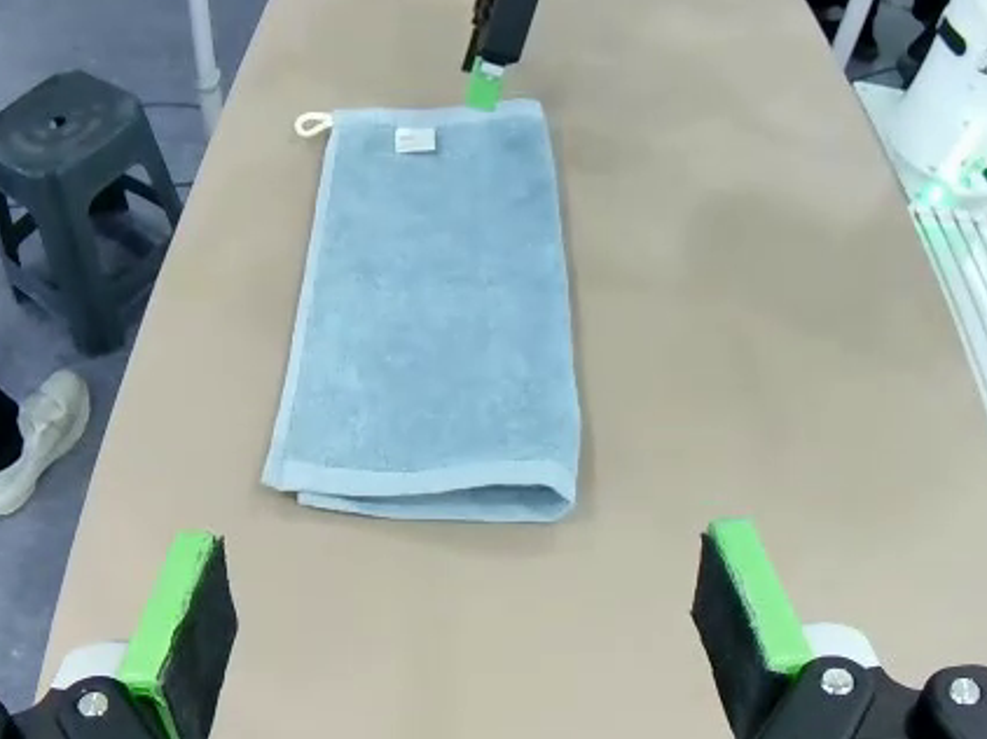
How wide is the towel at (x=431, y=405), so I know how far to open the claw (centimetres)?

around 17.7cm

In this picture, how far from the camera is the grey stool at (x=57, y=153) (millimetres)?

around 1296mm

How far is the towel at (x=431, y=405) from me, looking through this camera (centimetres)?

around 50.7cm

